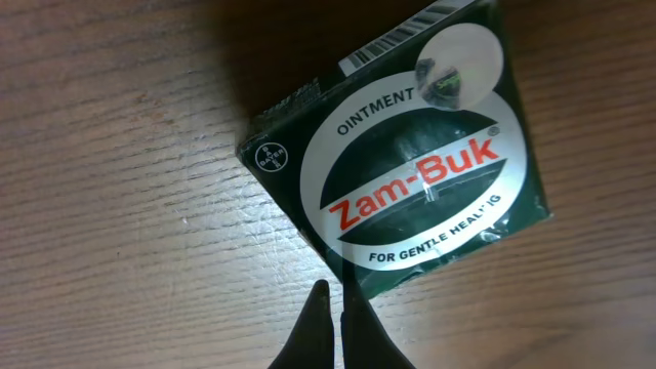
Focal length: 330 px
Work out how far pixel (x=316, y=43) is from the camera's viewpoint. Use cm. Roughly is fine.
around 9 cm

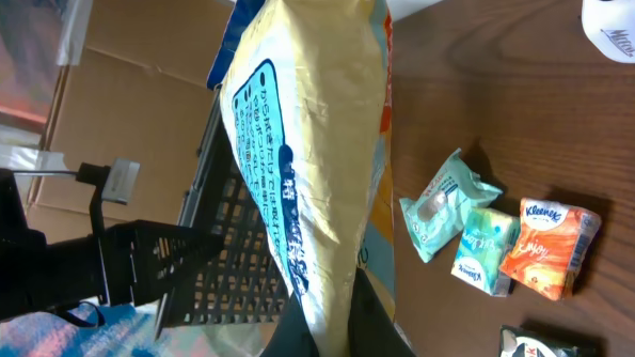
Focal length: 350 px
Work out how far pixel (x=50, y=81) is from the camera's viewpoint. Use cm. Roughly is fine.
around 74 cm

